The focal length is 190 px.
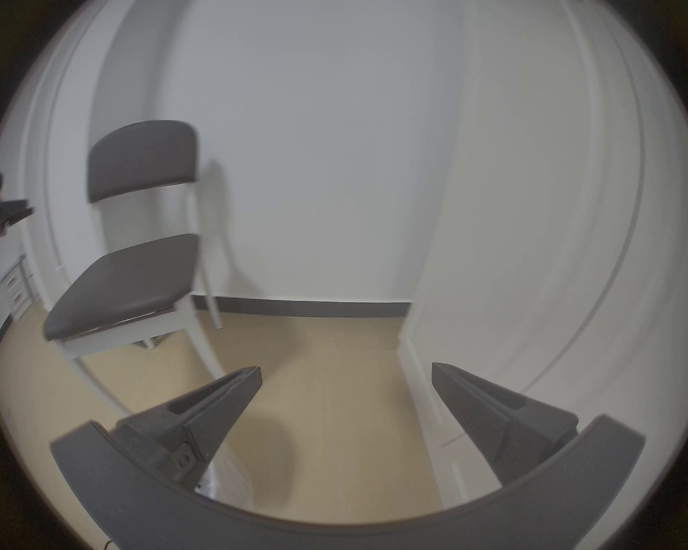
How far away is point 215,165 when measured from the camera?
49.9 centimetres

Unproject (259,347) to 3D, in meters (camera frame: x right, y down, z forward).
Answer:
(-0.332, 0.280, 0.657)

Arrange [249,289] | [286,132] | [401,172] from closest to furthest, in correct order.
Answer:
[286,132] < [401,172] < [249,289]

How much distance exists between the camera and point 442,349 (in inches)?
15.50

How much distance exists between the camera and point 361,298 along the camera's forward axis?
2.690 feet

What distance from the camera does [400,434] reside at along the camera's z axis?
42.7 centimetres

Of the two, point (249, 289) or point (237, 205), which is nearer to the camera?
point (237, 205)

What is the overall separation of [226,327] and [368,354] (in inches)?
24.27

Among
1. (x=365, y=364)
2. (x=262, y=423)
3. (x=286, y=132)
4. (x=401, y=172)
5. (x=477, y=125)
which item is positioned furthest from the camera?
(x=365, y=364)

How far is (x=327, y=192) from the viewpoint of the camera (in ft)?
1.933

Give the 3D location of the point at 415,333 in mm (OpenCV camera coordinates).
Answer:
(220, 177, 541)

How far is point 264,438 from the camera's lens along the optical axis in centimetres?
38.5

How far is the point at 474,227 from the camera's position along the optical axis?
1.020 ft

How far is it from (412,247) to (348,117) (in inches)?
20.52

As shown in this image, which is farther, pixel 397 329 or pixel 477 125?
pixel 397 329

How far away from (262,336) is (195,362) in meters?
0.291

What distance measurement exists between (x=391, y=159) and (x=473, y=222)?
0.376m

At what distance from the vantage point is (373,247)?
704 millimetres

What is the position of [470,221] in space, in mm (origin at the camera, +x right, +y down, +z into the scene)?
(255, -111, 324)

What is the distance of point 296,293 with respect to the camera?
0.781 metres

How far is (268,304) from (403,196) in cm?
71.0

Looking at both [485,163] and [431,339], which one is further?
[431,339]

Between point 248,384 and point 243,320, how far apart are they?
0.816 meters
